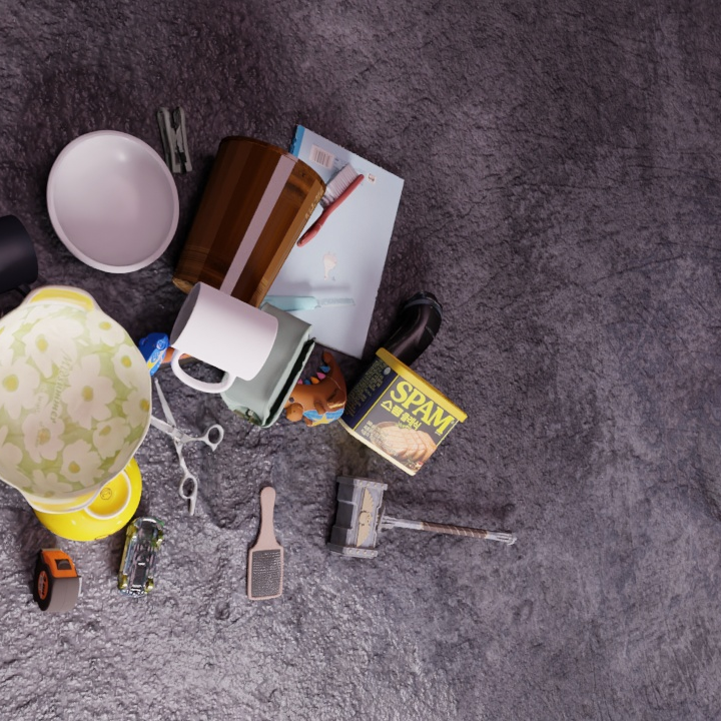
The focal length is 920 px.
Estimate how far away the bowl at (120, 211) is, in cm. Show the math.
Edges: (113, 130), (113, 273)
Real size parallel to the image plane ≈ 15.3 cm
Apparent size = 273 - 130 = 143 px
Depth = focal length × real size / apparent size = 920 × 15.3 / 143 = 98.4 cm
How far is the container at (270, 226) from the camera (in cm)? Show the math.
Edges: (277, 146), (224, 291)
Real size parallel to the image plane ≈ 17.4 cm
Apparent size = √((277 - 224)² + (291 - 146)²) = 154 px
Depth = focal length × real size / apparent size = 920 × 17.4 / 154 = 103.9 cm
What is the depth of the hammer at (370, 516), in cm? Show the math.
Edges: (334, 514), (516, 539)
Real size parallel to the image plane ≈ 24.7 cm
Apparent size = √((516 - 334)² + (539 - 514)²) = 184 px
Depth = focal length × real size / apparent size = 920 × 24.7 / 184 = 123.5 cm
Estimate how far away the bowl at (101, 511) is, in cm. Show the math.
Edges: (42, 525), (140, 472)
Real size parallel to the image plane ≈ 11.7 cm
Apparent size = √((140 - 42)² + (525 - 472)²) = 111 px
Depth = focal length × real size / apparent size = 920 × 11.7 / 111 = 97.0 cm
